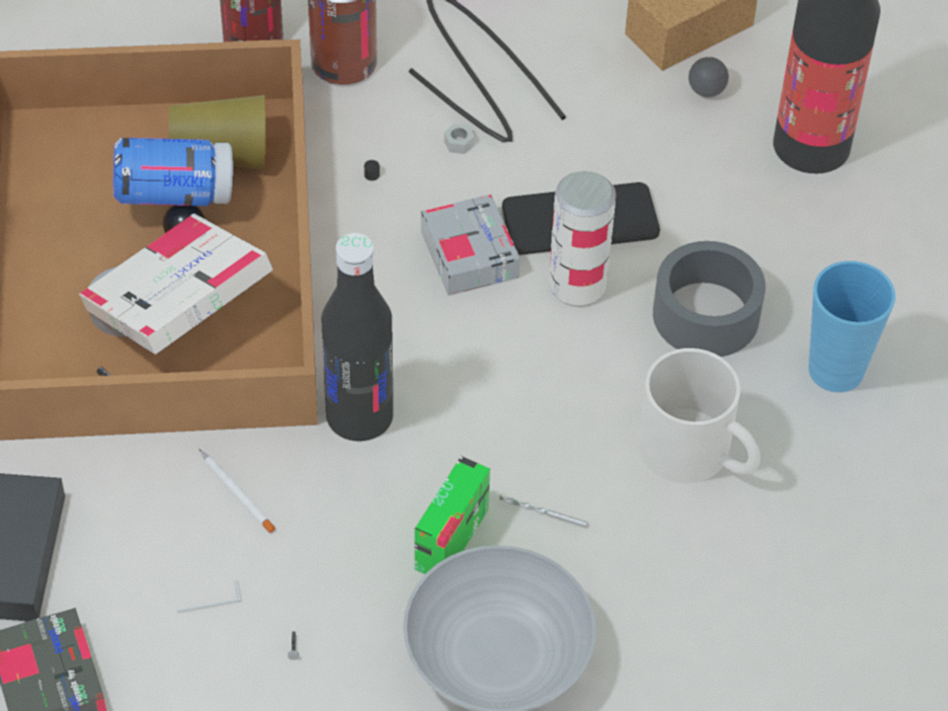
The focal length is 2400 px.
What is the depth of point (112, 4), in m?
2.423
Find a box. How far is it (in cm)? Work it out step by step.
Position in the image: (175, 282)
Edges: (113, 326), (237, 238)
Span in the image = √((237 - 113)² + (326 - 238)²) = 152 px
Actual span ≈ 13.6 cm
Distance = focal length · actual span / span in the image = 2400 · 13.6 / 152 = 214.7 cm
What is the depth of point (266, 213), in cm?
225.7
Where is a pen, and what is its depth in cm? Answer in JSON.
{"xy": [238, 493], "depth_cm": 206.2}
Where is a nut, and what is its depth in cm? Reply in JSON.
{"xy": [459, 144], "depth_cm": 230.1}
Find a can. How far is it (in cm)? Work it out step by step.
Position in the image: (582, 237)
Edges: (552, 235), (610, 241)
Span in the image = √((610 - 552)² + (241 - 235)²) = 58 px
Actual span ≈ 5.2 cm
Distance = focal length · actual span / span in the image = 2400 · 5.2 / 58 = 215.2 cm
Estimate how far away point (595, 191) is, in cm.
210.9
